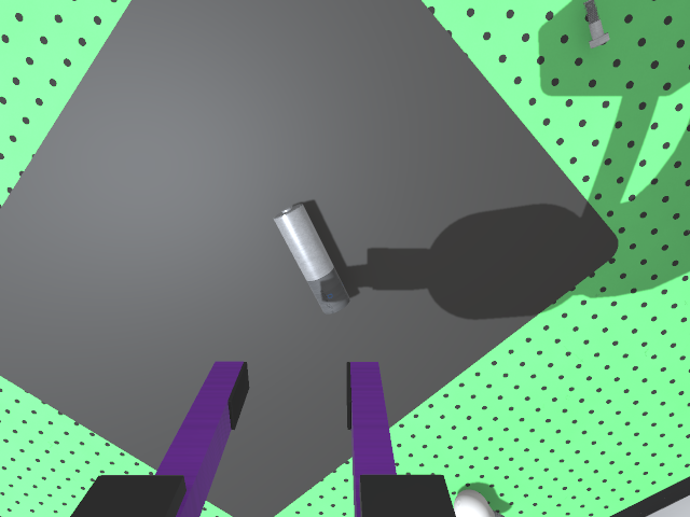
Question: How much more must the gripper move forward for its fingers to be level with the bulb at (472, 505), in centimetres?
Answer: 7.0 cm

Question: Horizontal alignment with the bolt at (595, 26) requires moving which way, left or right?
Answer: right

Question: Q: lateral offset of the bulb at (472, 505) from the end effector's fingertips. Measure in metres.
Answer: right 0.116 m

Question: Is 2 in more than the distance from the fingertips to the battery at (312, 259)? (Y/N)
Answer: N

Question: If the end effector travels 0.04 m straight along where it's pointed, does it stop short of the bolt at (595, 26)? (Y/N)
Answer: Y

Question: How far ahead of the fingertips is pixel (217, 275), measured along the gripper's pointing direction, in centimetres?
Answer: 8.8 cm

